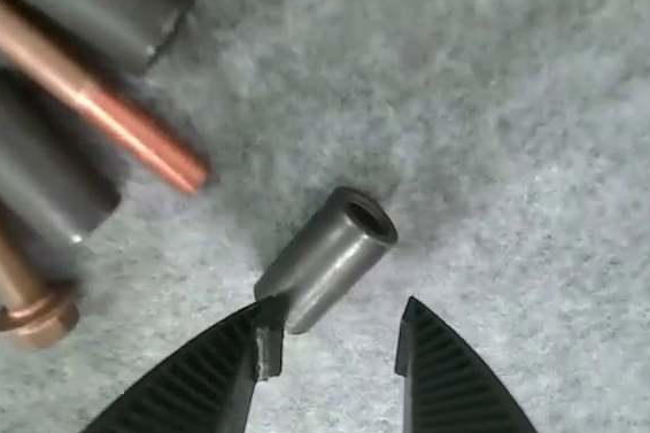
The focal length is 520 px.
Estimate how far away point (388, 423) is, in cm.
16.3
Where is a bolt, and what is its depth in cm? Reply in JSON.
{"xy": [68, 80], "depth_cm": 9.6}
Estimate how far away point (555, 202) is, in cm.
12.8
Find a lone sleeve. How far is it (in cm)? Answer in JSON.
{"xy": [331, 256], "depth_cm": 11.2}
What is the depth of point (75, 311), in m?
0.12
